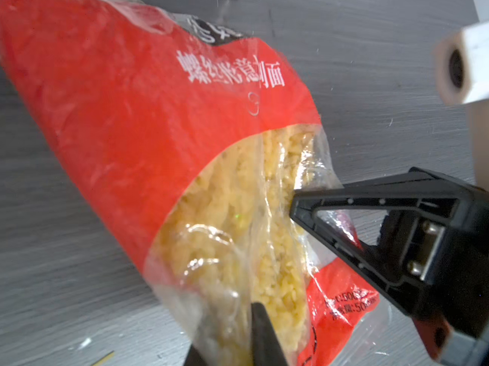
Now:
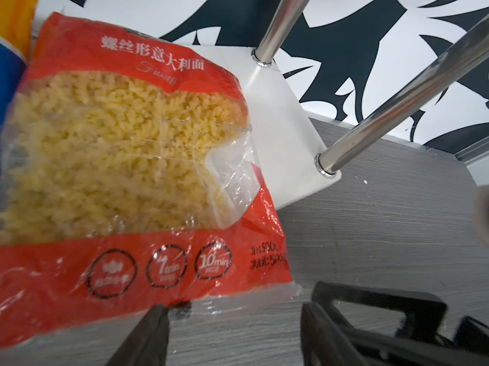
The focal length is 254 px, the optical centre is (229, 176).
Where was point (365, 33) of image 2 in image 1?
out of view
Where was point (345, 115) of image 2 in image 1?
out of view
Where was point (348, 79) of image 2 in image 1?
out of view
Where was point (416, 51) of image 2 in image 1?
out of view
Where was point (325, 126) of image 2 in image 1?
out of view
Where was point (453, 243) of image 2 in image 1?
[420, 44]
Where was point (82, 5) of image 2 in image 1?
out of view
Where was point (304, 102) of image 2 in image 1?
out of view
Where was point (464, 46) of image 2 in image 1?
out of view
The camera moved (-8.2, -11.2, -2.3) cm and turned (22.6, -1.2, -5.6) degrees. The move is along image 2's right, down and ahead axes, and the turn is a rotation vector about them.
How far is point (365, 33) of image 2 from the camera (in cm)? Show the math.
In image 1: out of view, so can't triangulate
Depth ≈ 37.3 cm
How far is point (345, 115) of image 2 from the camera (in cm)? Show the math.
In image 1: out of view, so can't triangulate
Depth ≈ 51.0 cm
